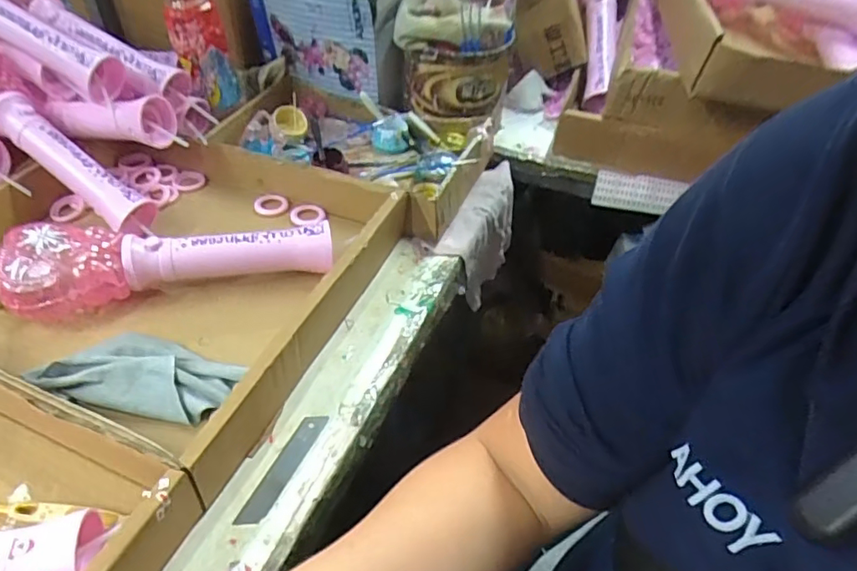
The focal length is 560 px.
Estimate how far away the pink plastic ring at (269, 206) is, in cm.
62.1
